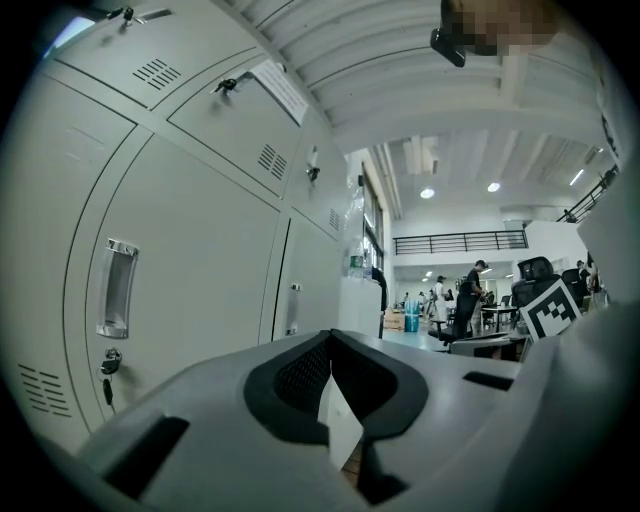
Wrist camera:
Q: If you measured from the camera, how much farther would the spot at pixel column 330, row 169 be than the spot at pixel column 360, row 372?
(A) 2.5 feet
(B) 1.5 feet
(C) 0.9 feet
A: B
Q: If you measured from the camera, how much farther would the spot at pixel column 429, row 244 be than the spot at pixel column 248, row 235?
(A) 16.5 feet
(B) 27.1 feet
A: A
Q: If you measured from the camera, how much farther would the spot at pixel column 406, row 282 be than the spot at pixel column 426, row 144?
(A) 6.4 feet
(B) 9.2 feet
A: A
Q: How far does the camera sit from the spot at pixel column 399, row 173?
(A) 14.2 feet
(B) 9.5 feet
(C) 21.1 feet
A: A
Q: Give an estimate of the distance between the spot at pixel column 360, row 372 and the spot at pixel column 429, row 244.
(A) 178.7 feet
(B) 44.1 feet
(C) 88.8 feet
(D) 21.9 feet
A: D
